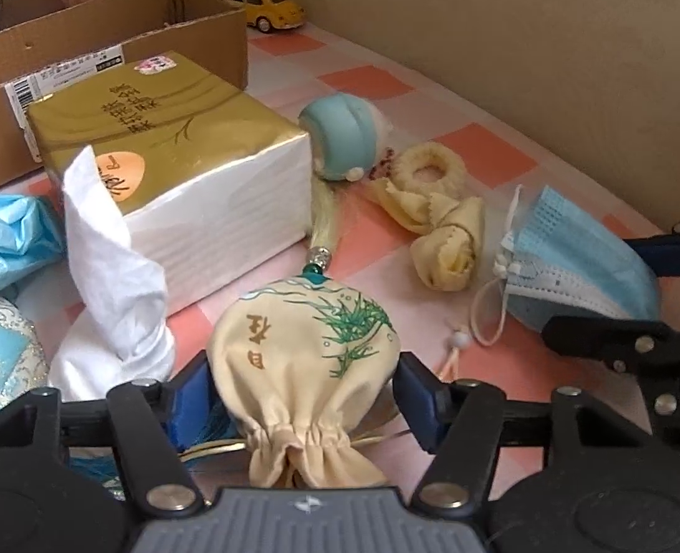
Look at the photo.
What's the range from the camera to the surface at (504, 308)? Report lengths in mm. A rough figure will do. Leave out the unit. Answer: 184
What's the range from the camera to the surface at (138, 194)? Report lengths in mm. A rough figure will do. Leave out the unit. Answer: 146
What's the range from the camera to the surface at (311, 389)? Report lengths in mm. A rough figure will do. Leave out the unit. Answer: 129
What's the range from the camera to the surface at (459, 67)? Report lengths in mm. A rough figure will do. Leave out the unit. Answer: 326
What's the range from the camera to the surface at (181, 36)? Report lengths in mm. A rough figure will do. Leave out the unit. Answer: 248
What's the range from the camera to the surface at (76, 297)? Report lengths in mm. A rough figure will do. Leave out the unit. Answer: 186
